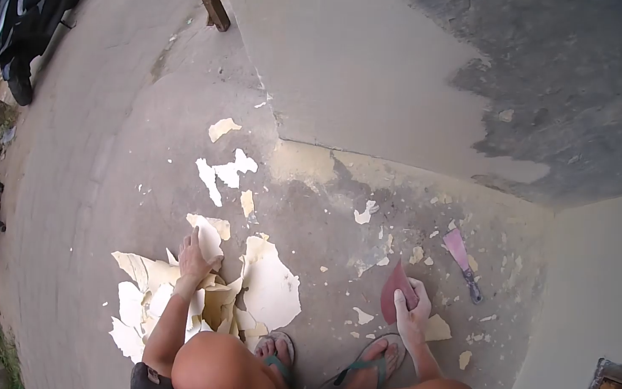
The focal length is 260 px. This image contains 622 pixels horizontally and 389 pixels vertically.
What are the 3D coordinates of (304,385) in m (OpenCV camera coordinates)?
(-0.014, 0.466, 0.511)

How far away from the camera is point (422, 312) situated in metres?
0.397

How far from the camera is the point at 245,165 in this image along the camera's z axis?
0.659 meters

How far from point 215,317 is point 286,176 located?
1.293 ft

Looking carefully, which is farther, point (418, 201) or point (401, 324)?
point (418, 201)

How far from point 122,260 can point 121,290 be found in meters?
0.105

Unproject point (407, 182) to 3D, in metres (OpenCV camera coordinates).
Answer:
(0.233, -0.031, 0.600)

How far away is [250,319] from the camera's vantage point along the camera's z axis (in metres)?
0.567

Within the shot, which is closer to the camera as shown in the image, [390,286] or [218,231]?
[390,286]

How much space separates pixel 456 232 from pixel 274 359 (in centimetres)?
53.1

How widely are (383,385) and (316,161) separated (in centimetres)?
57.7

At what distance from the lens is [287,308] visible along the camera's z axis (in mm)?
568

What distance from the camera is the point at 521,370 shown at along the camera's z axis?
0.432 metres

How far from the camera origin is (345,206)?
1.994 feet

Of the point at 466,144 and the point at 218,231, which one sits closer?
the point at 466,144

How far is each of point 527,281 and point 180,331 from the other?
0.850 metres

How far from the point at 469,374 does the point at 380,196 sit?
54.2cm

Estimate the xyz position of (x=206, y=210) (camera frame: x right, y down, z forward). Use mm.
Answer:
(-276, 39, 646)

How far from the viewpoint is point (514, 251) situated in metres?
0.528

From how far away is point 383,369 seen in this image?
0.475m

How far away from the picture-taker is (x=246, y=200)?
2.100 ft
